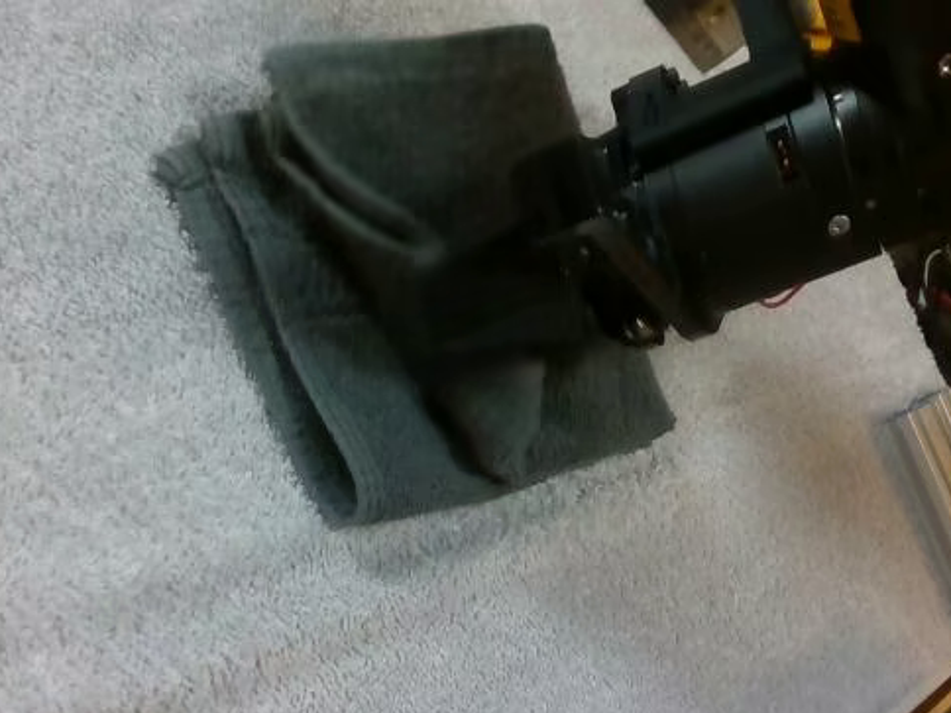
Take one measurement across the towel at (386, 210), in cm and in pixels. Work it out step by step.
True span: about 15.6 cm
Edge pixels: (333, 44), (480, 500)
Apparent span = sqrt((480 - 333)^2 + (500 - 44)^2) = 479 px
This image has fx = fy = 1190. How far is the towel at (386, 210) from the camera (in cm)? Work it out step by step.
Depth = focal length * true span / apparent span = 1190 * 15.6 / 479 = 38.8 cm
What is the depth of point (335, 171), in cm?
37.2
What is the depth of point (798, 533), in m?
0.524
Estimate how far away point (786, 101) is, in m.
0.298
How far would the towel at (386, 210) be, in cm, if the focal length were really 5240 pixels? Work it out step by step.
Depth = focal length * true span / apparent span = 5240 * 15.6 / 479 = 170.7 cm
